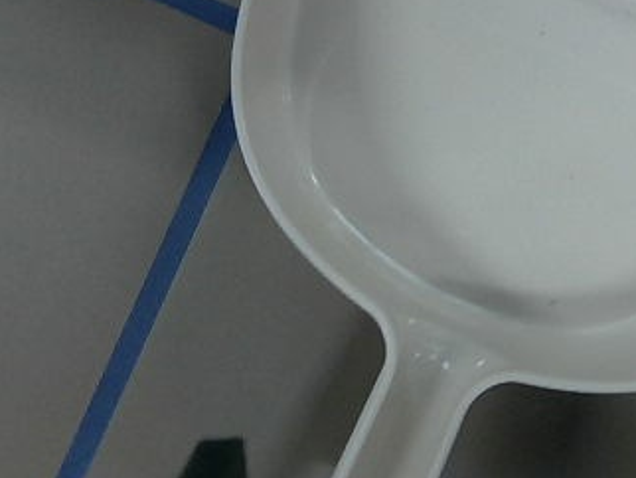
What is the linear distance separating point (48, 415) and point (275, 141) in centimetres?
13.4

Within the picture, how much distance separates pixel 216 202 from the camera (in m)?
0.36

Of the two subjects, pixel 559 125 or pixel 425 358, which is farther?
pixel 559 125

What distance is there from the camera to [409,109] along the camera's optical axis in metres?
0.35

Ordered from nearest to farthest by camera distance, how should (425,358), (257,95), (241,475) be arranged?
(241,475) < (425,358) < (257,95)

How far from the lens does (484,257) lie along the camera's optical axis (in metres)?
0.35

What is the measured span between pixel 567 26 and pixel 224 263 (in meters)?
0.16

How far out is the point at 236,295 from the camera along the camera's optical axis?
1.179ft

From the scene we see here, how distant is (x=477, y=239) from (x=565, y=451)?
0.294ft

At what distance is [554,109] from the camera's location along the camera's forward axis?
34.7 cm

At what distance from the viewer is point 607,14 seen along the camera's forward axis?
0.34 meters

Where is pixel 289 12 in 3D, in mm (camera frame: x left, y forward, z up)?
(10, 353, 85)

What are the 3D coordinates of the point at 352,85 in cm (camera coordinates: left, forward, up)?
(-1.3, 35.2, 5.8)

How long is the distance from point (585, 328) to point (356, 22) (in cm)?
14.7

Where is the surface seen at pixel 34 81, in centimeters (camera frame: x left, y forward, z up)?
(10.4, 36.3, 5.9)

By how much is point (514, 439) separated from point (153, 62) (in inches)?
7.84

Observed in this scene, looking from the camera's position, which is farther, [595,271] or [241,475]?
[595,271]

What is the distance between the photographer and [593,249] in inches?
13.67

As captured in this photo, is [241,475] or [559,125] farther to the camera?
[559,125]

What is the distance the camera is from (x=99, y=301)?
1.192 feet

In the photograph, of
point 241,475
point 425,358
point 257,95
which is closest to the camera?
point 241,475

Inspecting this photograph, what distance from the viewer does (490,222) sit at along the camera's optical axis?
0.35m

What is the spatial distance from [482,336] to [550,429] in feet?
0.16
